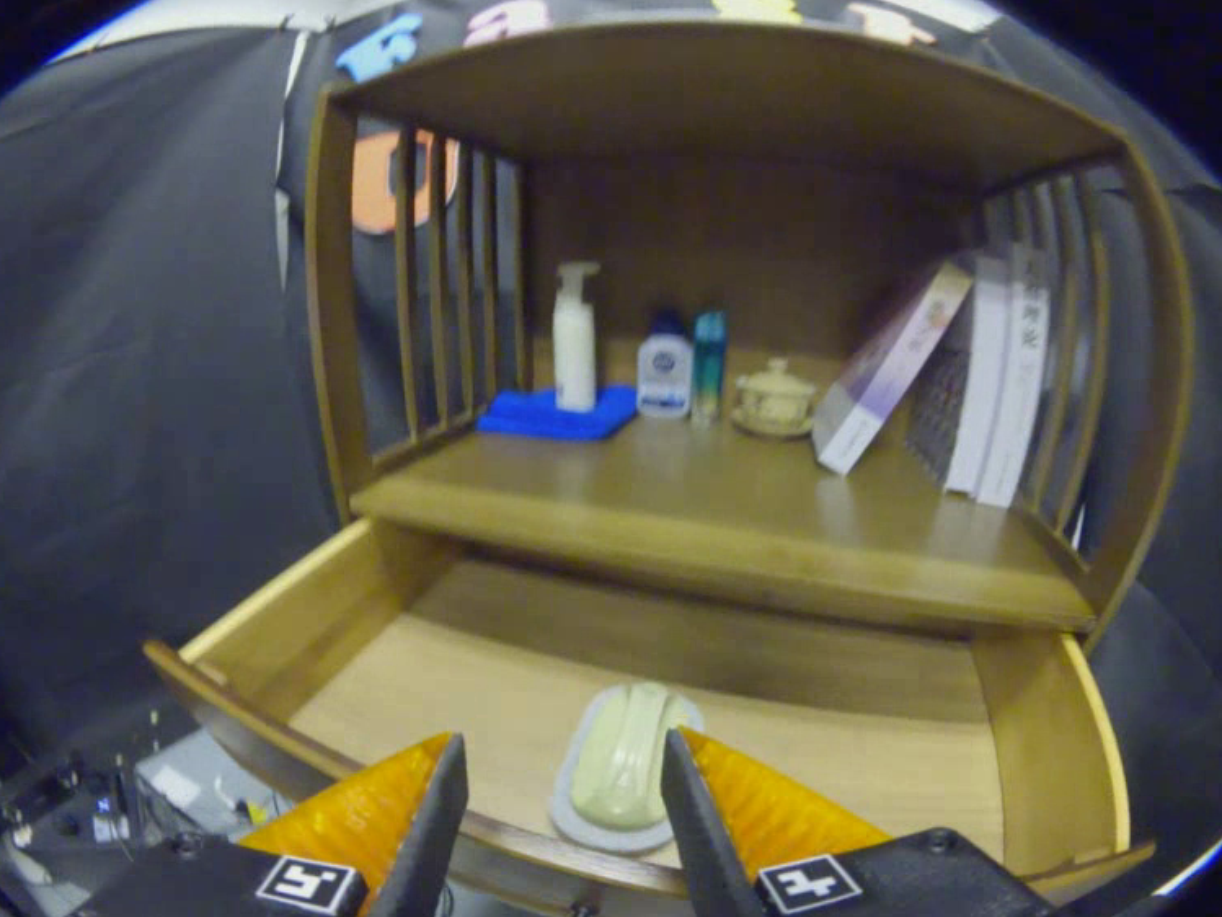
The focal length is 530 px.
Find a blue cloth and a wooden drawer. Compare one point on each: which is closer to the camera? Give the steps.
Blue cloth: pixel (521, 413), depth ≈ 51.9 cm
Wooden drawer: pixel (411, 638), depth ≈ 40.0 cm
Depths: 40.0 < 51.9
Answer: wooden drawer
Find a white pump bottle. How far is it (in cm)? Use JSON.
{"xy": [571, 312], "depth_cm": 51.2}
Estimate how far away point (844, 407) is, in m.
0.408
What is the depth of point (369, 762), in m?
0.281
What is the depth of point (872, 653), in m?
0.355
